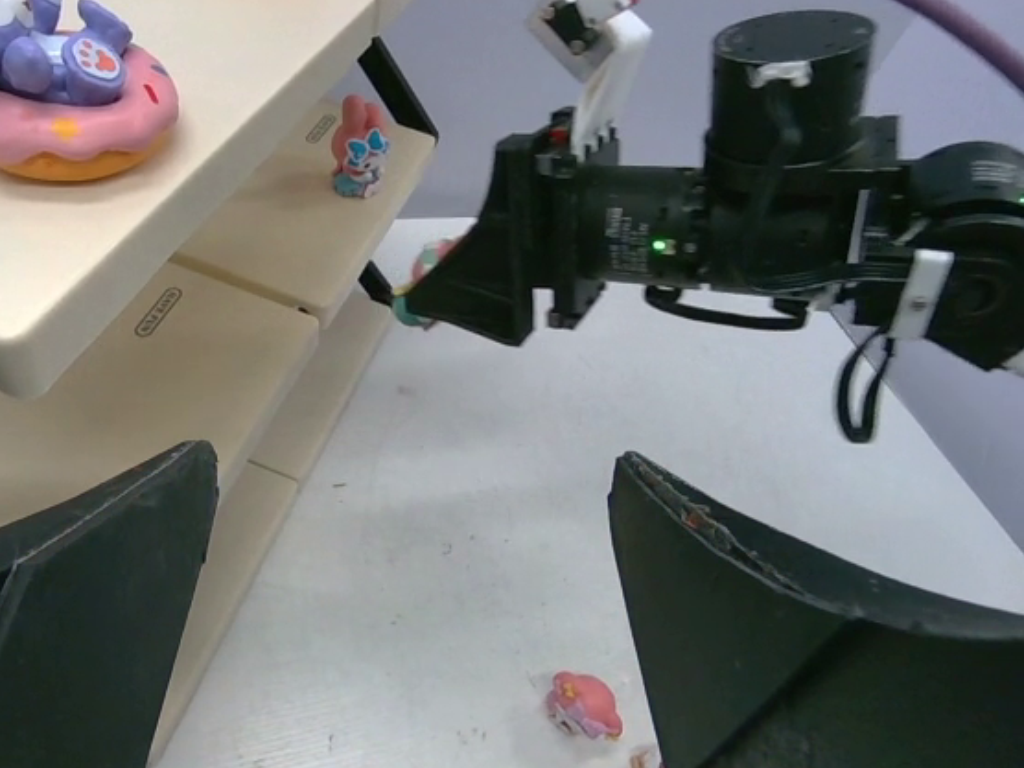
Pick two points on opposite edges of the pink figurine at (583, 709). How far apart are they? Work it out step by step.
Real size ≈ 4.1 cm
Edge pixels: (581, 732), (588, 676)
Size in pixels = √((588 - 581)² + (732 - 676)²) = 56 px
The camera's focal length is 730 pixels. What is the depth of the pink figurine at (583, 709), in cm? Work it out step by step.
Distance = focal length × real size / size in pixels = 730 × 4.1 / 56 = 53.4 cm
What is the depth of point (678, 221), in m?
0.317
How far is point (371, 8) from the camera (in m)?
0.282
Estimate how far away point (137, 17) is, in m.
0.244
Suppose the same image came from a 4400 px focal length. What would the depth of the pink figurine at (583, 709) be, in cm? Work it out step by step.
Distance = focal length × real size / size in pixels = 4400 × 4.1 / 56 = 322.1 cm
